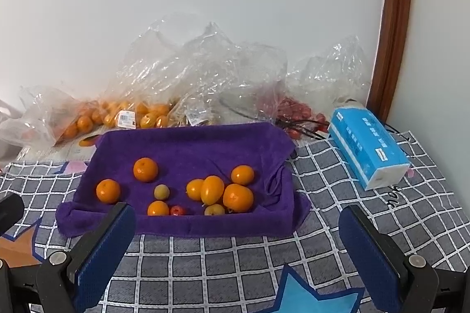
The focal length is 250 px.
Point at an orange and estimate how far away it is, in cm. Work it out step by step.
Pixel: (238, 197)
Opposite edges: (223, 193), (253, 203)
Span in pixels = √((253 − 223)² + (203 − 193)²) = 32 px
Actual span ≈ 4.2 cm
Depth = focal length × actual span ÷ span in pixels = 250 × 4.2 ÷ 32 = 32.8 cm
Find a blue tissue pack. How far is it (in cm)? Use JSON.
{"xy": [373, 154], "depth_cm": 35.3}
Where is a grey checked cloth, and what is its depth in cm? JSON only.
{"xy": [170, 292], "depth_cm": 25.4}
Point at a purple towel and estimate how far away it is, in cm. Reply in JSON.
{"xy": [186, 154], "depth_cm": 45.4}
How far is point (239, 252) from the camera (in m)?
0.30
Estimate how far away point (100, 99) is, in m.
0.54
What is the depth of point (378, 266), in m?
0.07
